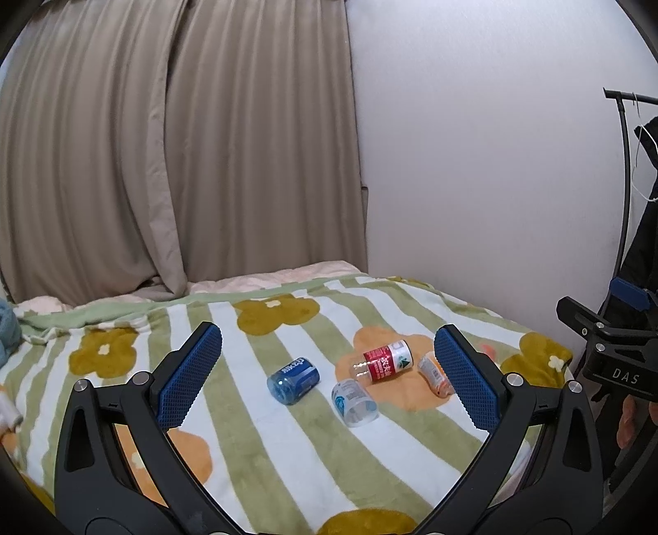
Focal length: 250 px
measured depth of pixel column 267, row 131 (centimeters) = 98
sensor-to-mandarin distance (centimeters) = mandarin not visible
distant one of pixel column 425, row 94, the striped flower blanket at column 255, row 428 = pixel column 425, row 94
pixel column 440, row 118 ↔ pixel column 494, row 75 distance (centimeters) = 26
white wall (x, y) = column 472, row 164
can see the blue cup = yep
